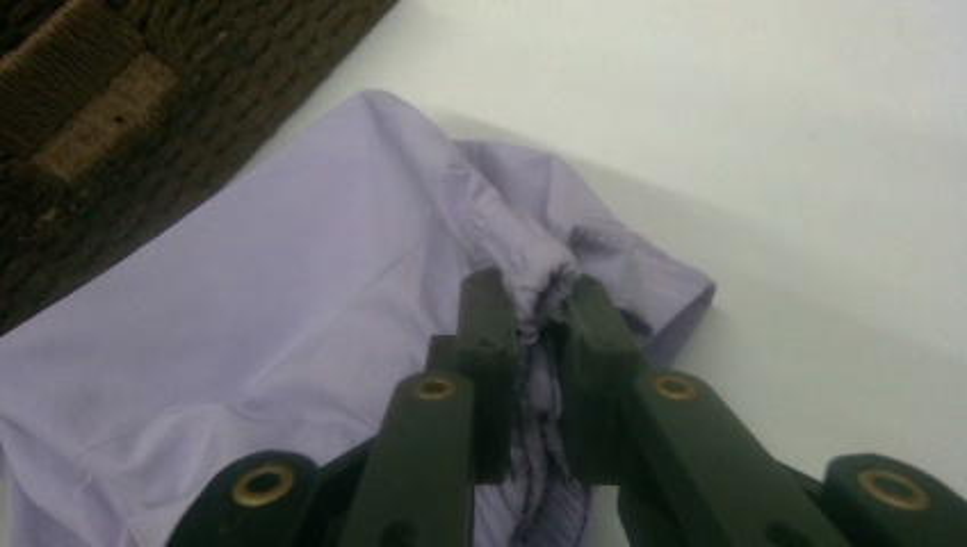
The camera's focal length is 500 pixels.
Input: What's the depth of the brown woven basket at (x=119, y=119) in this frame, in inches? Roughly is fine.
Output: 10
